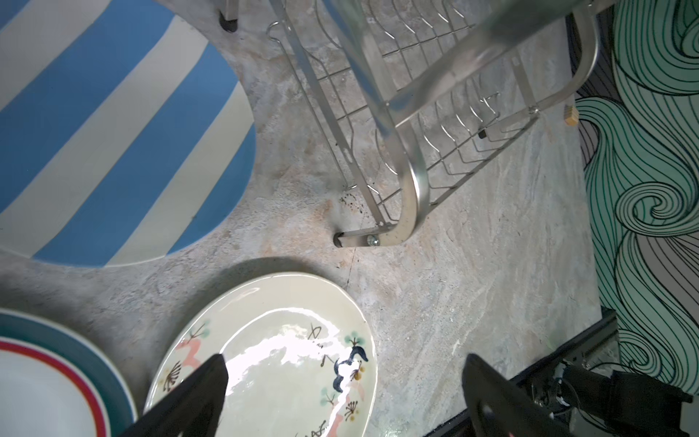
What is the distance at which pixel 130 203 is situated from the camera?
189mm

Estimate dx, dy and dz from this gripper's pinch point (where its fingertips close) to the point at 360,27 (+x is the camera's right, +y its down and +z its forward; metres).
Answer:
(0.008, -0.140, 0.024)

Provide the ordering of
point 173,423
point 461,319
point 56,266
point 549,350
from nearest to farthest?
point 173,423
point 56,266
point 461,319
point 549,350

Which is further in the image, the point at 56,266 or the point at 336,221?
the point at 336,221

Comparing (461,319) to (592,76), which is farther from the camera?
(592,76)

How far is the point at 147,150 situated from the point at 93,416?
0.602ft

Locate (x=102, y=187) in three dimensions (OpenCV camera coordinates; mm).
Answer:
(-180, -26, 182)

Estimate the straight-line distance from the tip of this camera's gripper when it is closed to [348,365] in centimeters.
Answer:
18.4

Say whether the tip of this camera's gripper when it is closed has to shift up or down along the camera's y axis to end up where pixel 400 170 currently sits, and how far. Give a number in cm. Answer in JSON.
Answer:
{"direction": "up", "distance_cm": 7.8}

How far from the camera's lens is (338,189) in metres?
0.278

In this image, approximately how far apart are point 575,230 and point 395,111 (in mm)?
637

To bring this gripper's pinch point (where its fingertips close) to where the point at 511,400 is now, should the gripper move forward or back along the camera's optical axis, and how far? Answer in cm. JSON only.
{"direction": "back", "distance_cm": 2.4}

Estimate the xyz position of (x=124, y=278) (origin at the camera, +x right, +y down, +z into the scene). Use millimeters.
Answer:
(-169, 38, 188)

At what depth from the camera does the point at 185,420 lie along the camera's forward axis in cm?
6.9

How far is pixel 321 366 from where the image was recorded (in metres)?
0.247

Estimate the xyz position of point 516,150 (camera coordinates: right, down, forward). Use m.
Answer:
(0.314, -0.126, 0.448)

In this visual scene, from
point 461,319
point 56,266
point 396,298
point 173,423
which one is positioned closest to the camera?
point 173,423

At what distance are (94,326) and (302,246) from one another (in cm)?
16.6

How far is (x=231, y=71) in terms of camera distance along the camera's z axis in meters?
0.223

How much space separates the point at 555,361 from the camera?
450 mm

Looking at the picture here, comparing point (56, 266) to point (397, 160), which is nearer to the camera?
point (397, 160)

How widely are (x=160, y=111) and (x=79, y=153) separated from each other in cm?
6.1

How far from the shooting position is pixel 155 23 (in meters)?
0.202

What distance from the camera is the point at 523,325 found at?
1.390ft

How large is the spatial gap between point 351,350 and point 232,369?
4.49 inches

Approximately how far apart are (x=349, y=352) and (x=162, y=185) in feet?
0.738

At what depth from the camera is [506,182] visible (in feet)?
1.401
